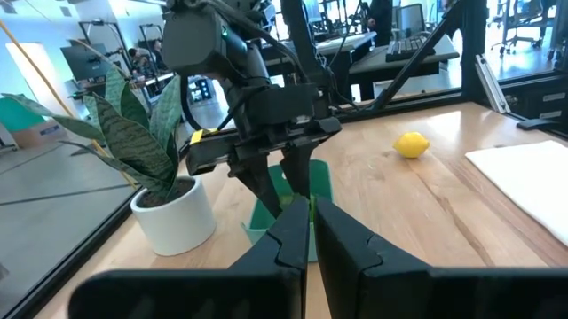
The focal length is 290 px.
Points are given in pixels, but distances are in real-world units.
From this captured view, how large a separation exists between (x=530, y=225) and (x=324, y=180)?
23.2cm

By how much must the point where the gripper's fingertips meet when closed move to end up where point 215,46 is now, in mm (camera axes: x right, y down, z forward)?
(-70, -117, 134)

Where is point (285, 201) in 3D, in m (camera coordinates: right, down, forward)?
(-0.001, 0.044, 0.321)

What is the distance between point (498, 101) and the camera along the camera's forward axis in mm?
598

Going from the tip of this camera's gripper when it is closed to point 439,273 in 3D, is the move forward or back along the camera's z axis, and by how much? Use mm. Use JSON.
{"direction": "back", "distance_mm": 74}

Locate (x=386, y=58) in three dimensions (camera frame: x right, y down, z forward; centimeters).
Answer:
(35.3, -36.4, 100.7)

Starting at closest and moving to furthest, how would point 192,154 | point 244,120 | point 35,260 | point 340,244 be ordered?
point 340,244
point 192,154
point 244,120
point 35,260

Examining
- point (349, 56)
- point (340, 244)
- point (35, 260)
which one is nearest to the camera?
point (340, 244)

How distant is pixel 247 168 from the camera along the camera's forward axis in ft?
0.968

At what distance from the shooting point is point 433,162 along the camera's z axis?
1.512 ft

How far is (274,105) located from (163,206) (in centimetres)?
19.6

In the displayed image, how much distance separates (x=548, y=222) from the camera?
29.5 cm

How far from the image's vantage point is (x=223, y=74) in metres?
0.279

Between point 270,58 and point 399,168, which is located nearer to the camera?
point 399,168

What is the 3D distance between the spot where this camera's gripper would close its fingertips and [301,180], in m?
0.214

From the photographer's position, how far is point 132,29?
431.1 cm

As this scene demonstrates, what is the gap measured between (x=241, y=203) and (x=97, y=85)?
4109 millimetres

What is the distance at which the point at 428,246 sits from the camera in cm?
30.7

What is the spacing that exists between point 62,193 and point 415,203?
142.66 inches

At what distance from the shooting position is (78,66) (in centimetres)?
365.3

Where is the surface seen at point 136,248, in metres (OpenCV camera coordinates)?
(-0.217, 0.125, 0.412)

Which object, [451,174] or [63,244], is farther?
[63,244]

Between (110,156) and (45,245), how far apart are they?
2427 millimetres

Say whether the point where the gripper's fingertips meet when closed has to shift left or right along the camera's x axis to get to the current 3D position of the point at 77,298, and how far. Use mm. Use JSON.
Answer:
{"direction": "left", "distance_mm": 36}

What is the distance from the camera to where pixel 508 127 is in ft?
1.705

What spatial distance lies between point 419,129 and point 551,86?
1.192ft

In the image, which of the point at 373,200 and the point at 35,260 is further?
the point at 35,260
